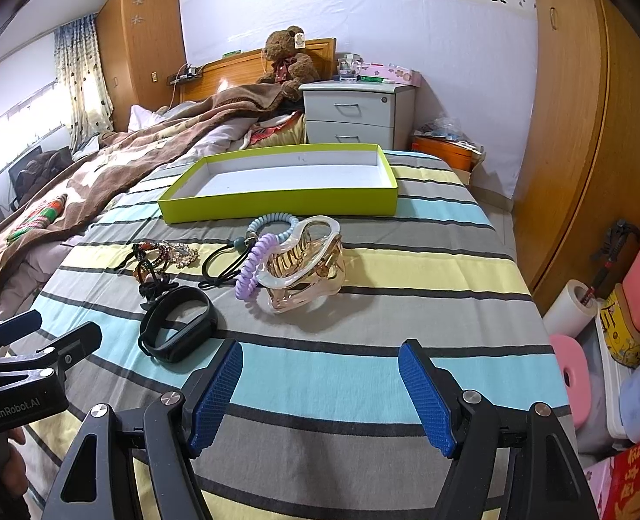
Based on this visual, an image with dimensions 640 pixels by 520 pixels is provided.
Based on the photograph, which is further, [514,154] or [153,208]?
[514,154]

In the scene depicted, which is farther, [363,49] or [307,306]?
[363,49]

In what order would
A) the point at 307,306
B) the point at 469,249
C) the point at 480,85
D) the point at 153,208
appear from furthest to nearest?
the point at 480,85
the point at 153,208
the point at 469,249
the point at 307,306

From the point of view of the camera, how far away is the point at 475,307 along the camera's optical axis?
0.180m

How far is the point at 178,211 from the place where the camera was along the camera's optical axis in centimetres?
28.3

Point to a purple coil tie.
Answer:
(251, 267)

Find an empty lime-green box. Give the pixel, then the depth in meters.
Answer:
(276, 208), 0.277 meters

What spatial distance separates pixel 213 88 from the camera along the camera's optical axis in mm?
1621

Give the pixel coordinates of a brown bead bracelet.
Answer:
(160,255)

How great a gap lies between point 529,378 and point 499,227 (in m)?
1.259

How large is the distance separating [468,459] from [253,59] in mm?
1964

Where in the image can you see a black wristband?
(177,326)

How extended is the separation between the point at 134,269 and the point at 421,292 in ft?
0.929

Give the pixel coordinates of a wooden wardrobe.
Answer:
[589, 136]

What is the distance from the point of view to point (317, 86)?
931 mm

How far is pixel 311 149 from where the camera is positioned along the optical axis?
0.379 m

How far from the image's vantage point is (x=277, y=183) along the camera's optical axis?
0.347 m

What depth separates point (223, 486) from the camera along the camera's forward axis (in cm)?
9.7

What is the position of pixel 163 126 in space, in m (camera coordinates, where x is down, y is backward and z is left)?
(-0.749, -1.152, 0.853)

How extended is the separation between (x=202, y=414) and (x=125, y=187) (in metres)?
0.762

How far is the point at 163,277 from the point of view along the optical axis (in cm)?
21.6

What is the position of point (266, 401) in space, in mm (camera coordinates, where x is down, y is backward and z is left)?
(83, -139, 31)
